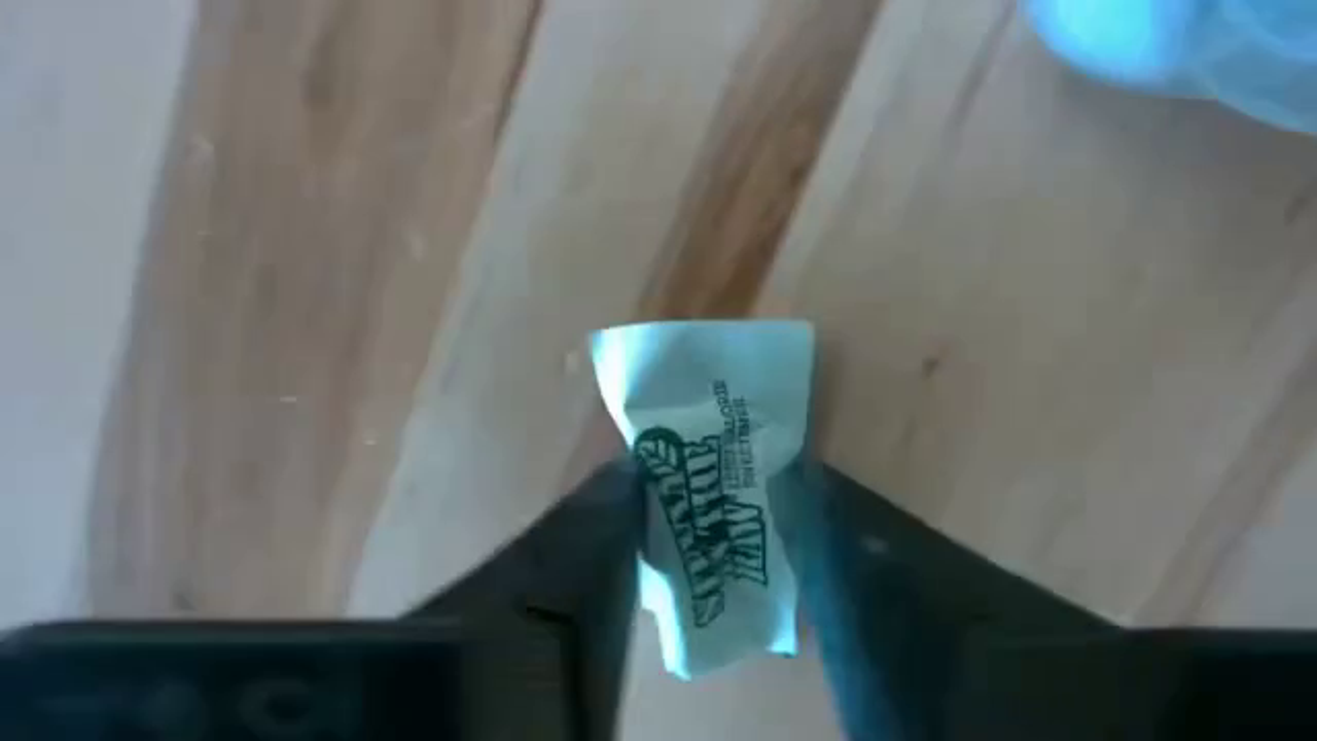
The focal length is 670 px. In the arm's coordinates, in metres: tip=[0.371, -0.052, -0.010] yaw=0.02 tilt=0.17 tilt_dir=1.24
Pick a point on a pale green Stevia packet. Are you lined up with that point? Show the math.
Pale green Stevia packet: pixel (702, 379)
Where the gripper would land: (725, 493)
Offset right in the image ≈ -0.006 m
Offset up in the image ≈ 0.023 m
Image right, in the arm's axes = (cos(yaw), sin(yaw)) = (cos(0.02), sin(0.02)) = (1.000, 0.020)
Image up, in the arm's axes = (-sin(yaw), cos(yaw)) = (-0.020, 1.000)
Move = offset right × image right + offset up × image up = -0.006 × (1.000, 0.020) + 0.023 × (-0.020, 1.000) = (-0.006, 0.023) m
New position = tip + move = (0.371, -0.052) + (-0.006, 0.023) = (0.365, -0.029) m
Length of the move = √((-0.006)² + 0.023²) = 0.024 m
Lined up (within 0.02 m)? 0.024 ≥ 0.02, so no
